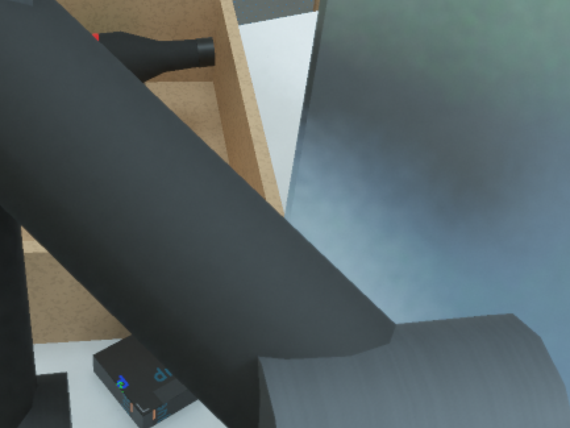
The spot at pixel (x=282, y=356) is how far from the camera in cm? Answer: 34.7
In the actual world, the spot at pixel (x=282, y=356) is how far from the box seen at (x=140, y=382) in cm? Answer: 44.7
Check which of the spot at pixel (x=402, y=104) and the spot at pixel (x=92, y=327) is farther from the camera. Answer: spot at pixel (x=92, y=327)
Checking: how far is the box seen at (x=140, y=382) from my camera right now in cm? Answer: 76.8
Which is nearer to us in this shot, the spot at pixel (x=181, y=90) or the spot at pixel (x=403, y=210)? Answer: spot at pixel (x=403, y=210)
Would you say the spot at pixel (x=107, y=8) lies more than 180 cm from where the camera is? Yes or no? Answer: no
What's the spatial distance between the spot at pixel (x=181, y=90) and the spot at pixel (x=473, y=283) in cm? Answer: 69.8
